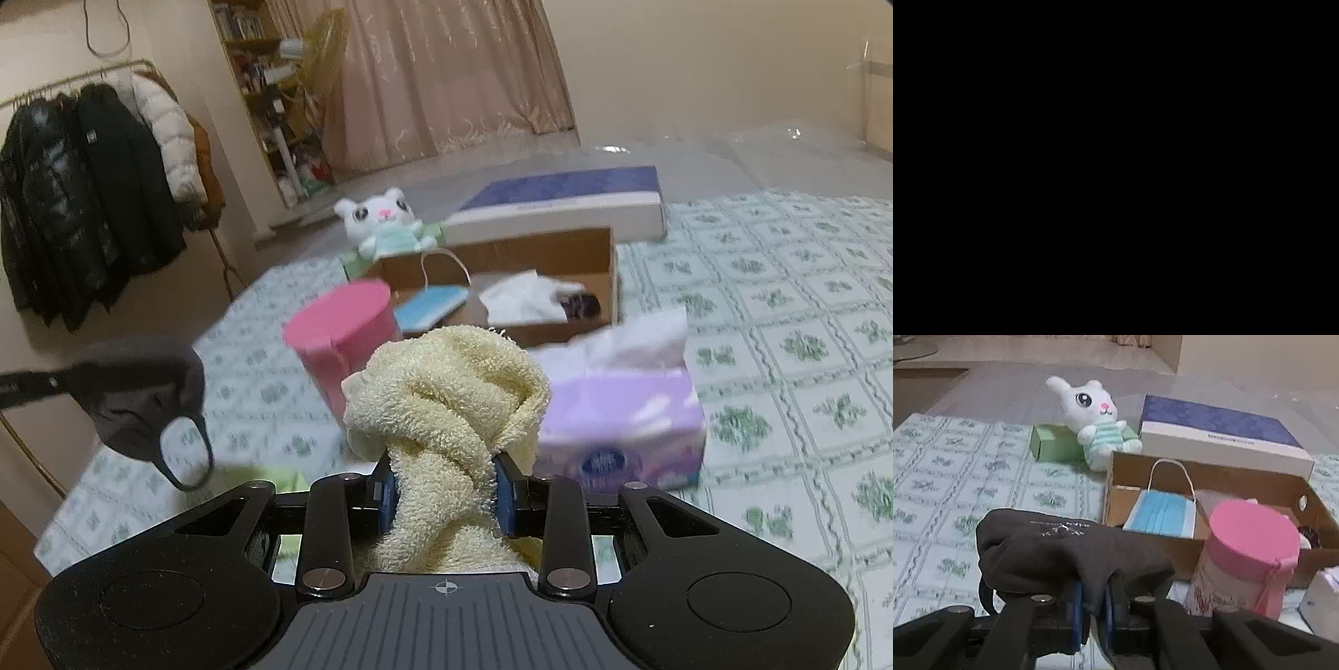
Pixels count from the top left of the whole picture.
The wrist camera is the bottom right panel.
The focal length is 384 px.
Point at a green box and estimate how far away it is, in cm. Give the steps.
Position in the image: (1055, 441)
Edge pixels: (1056, 424), (1056, 461)
Apparent size = 461 − 424 = 37 px
True size ≈ 6.9 cm
Distance = focal length × true size ÷ apparent size = 384 × 6.9 ÷ 37 = 71.6 cm
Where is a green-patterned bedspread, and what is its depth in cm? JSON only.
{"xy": [899, 490], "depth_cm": 53.3}
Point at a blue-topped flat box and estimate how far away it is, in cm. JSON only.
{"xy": [1219, 434], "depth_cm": 73.0}
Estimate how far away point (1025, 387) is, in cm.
105.8
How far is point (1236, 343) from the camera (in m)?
1.414
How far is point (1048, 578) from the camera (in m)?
0.147
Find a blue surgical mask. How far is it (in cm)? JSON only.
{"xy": [1164, 511], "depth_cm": 56.0}
